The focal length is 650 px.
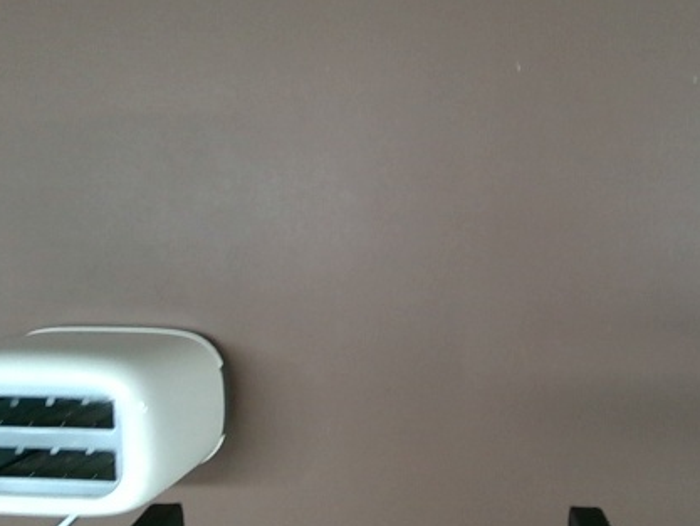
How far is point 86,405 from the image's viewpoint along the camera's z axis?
0.546m

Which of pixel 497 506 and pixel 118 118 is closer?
pixel 497 506

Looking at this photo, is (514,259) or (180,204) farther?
(180,204)

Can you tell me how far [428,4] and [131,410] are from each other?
1.475 ft

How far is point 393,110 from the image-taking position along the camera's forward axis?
63.5 centimetres

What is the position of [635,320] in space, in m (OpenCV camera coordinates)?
(0.273, 0.055, 0.597)

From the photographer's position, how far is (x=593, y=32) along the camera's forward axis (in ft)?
1.973

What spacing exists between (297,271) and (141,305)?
6.54 inches

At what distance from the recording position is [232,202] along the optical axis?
0.665 meters

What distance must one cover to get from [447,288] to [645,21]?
311 millimetres

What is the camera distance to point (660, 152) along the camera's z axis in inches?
23.29

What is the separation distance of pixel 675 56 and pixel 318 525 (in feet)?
1.883

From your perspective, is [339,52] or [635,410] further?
[339,52]

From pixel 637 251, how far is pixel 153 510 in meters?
0.547

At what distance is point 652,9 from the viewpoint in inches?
23.30

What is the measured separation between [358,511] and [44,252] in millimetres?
416

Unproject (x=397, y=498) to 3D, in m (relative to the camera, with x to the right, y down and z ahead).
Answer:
(0.047, 0.236, 0.640)

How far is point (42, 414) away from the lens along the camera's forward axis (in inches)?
21.71

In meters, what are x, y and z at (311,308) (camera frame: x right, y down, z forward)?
(-0.037, 0.046, 0.652)

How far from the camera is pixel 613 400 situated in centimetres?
60.1

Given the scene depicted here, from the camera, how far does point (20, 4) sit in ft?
2.296
